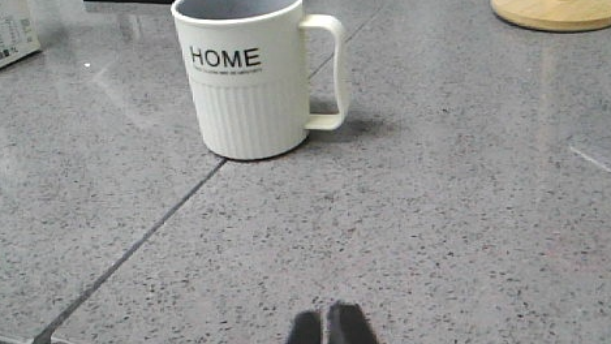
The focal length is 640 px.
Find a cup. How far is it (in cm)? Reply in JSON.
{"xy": [242, 29], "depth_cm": 36.8}
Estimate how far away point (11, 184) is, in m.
0.425
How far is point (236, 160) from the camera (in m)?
0.428
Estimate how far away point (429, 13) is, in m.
0.643
